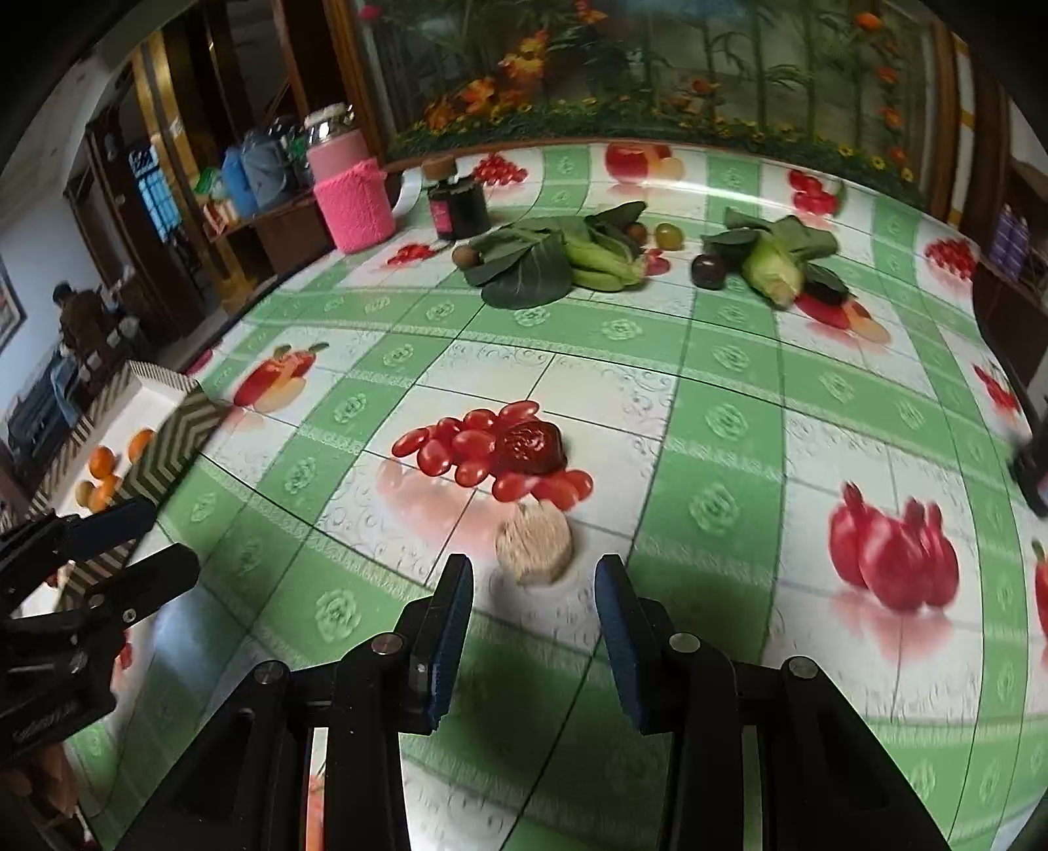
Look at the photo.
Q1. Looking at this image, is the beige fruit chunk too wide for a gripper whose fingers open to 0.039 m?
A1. No

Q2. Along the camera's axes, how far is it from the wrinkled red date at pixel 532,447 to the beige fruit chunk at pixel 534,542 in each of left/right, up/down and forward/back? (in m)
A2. right by 0.000, down by 0.033, back by 0.028

